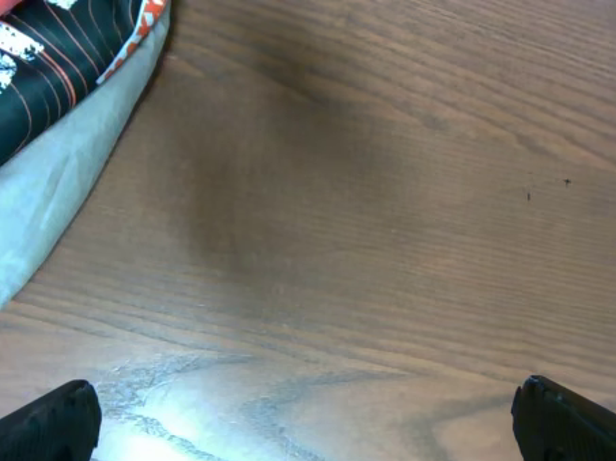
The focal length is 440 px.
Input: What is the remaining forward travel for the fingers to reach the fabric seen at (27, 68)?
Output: That'd be 171 mm.
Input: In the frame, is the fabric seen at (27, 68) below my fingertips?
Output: No.
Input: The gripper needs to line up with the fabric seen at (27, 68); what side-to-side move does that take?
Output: Best guess: 144 mm left.
